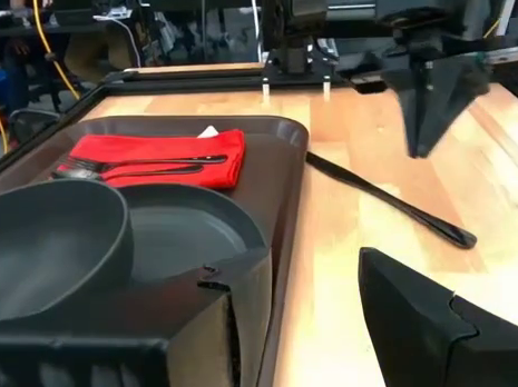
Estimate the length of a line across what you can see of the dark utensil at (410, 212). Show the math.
Actual size ≈ 20.8 cm
Edge pixels: (305, 158), (474, 245)
Apparent size = sqrt((474 - 305)^2 + (245 - 158)^2) = 190 px
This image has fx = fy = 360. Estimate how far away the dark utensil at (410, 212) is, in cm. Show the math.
Depth = focal length * actual size / apparent size = 360 * 20.8 / 190 = 39.4 cm
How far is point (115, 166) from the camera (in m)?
0.447
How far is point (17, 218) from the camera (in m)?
0.279
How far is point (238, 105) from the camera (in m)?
0.590
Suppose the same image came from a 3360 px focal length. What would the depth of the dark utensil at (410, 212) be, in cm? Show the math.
Depth = focal length * actual size / apparent size = 3360 * 20.8 / 190 = 367.8 cm
